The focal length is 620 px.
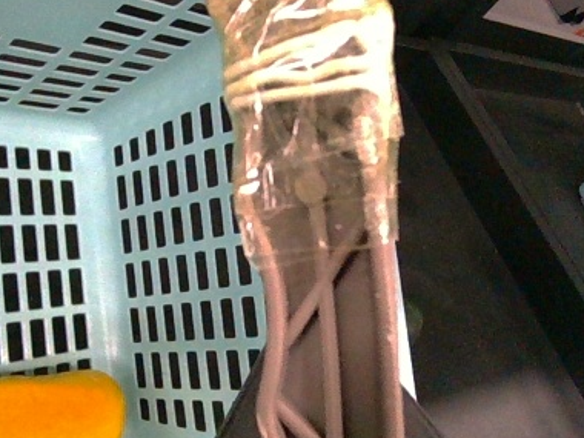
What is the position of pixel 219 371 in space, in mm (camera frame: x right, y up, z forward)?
(-37, -77, 307)

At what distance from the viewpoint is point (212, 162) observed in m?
0.31

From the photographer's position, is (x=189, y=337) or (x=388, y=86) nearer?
(x=388, y=86)

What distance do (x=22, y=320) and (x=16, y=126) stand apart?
0.11 meters

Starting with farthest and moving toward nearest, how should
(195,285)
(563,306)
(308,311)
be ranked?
(563,306)
(195,285)
(308,311)

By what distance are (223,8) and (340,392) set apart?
0.165 ft

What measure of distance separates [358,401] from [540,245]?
929mm

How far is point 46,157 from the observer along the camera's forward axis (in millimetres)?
371

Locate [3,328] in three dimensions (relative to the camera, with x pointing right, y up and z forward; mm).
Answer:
(-153, -58, 315)

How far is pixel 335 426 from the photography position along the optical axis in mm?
66

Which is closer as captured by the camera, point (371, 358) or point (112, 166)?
point (371, 358)

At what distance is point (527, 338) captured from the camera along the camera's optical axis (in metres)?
0.87

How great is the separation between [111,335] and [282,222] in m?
0.31

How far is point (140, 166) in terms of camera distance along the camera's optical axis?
0.34m

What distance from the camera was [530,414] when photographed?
2.561 ft

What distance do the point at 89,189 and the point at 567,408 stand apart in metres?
0.72

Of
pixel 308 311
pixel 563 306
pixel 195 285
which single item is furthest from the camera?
pixel 563 306

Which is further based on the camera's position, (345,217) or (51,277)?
(51,277)

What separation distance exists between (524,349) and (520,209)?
0.707 ft

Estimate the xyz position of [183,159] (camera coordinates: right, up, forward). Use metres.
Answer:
(-0.057, 0.032, 0.322)

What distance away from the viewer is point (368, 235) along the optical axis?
6.6 cm

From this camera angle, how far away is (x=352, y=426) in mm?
66

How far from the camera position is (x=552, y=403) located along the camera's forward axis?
2.681 ft
